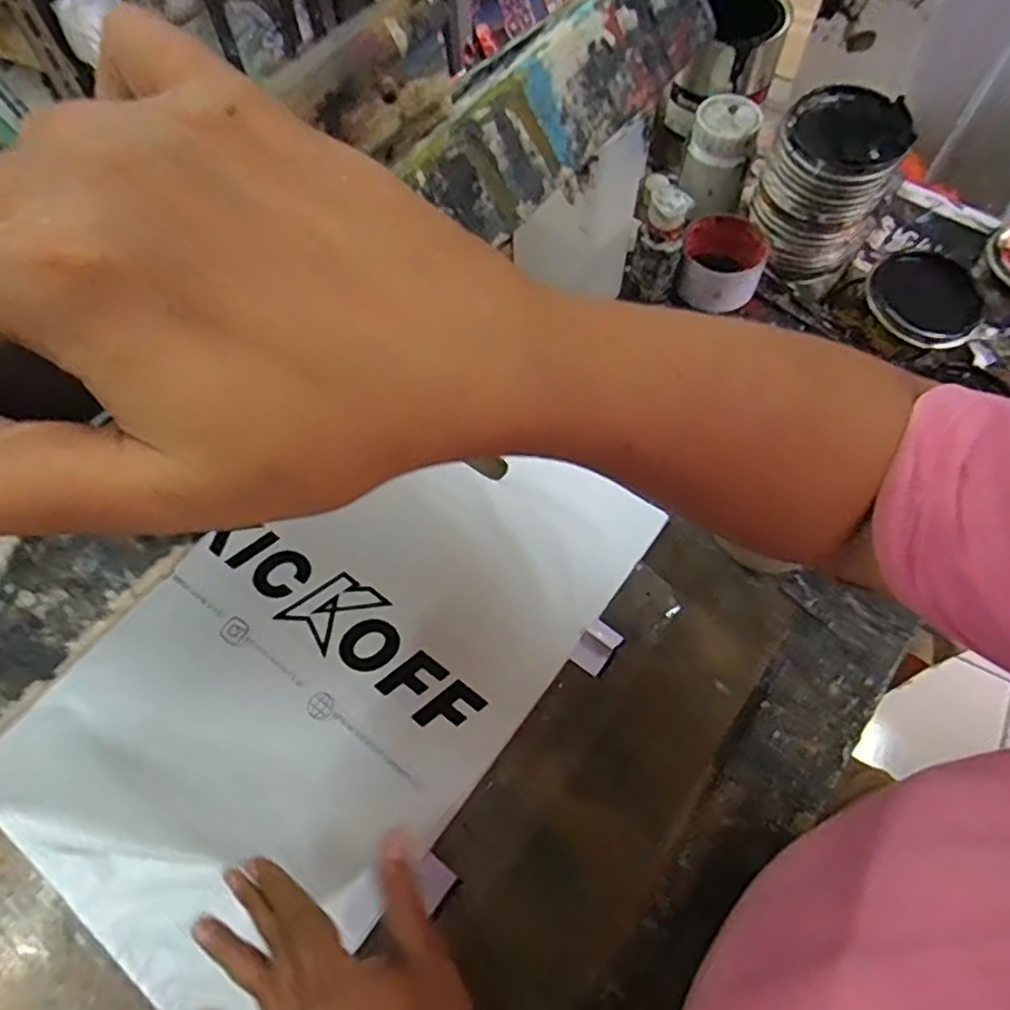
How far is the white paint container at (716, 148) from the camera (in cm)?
67.3
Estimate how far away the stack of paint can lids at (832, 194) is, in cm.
62.3
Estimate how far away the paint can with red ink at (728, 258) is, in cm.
65.7
